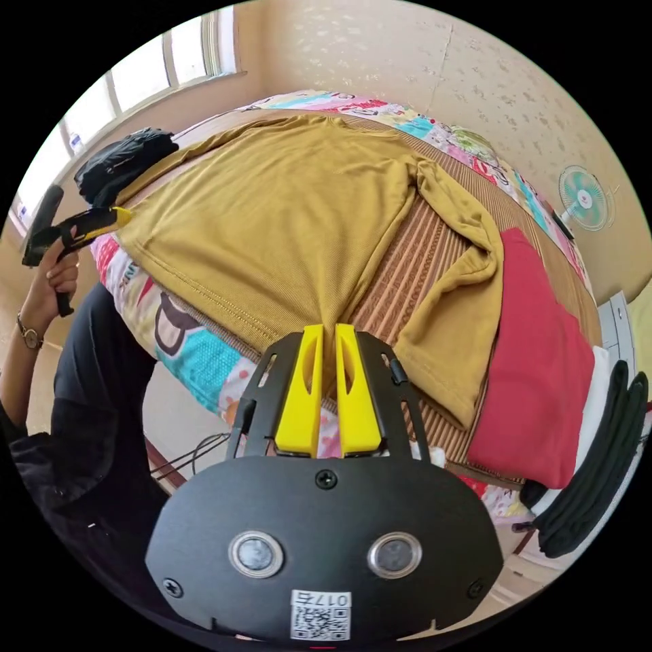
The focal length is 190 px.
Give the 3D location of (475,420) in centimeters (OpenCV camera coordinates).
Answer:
(18.7, 10.8, 17.5)

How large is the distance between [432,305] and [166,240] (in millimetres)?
367

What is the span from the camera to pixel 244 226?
21.4 centimetres

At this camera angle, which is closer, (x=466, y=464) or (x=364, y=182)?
(x=466, y=464)

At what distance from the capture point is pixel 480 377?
7.40 inches

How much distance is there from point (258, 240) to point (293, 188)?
0.379 ft

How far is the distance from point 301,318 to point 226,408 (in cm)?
12.6

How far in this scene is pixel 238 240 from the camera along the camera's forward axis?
207 mm

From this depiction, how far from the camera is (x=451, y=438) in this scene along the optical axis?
16.9 centimetres

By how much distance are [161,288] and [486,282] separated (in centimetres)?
48.6

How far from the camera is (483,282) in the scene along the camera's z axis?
23.7 centimetres

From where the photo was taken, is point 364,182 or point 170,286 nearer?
point 170,286

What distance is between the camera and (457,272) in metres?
0.229

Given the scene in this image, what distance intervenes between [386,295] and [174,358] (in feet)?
0.872

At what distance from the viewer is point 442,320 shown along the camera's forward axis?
21.2 cm

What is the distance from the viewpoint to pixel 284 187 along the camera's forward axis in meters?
0.239

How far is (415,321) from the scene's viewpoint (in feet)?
0.661

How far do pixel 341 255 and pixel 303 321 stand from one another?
9.5cm

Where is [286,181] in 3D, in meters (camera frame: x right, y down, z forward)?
(-0.057, -0.238, 0.242)

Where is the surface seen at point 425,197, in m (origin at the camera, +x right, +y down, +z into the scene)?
(0.199, -0.262, 0.282)
